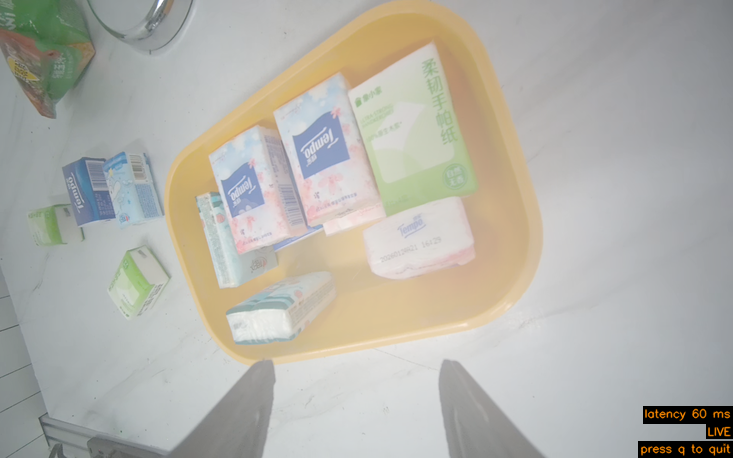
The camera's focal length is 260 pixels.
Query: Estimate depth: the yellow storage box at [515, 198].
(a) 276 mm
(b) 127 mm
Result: (b)
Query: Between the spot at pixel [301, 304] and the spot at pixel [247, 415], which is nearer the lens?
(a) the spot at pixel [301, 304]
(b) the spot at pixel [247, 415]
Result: (b)
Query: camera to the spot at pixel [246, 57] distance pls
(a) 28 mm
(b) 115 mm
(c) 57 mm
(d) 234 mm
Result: (d)
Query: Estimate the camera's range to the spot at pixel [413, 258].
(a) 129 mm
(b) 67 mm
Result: (a)
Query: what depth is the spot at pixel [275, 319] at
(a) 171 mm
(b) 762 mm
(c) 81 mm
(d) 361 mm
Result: (a)
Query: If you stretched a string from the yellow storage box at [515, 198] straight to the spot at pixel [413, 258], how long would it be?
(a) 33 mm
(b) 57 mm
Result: (b)
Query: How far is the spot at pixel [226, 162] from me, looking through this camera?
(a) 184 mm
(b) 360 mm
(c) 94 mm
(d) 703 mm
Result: (a)
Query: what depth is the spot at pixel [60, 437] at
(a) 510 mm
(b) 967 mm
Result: (a)
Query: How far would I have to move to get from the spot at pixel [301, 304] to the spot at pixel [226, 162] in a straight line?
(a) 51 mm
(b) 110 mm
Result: (b)
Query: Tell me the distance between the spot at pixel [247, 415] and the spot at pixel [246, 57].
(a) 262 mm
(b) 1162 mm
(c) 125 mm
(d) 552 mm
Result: (a)
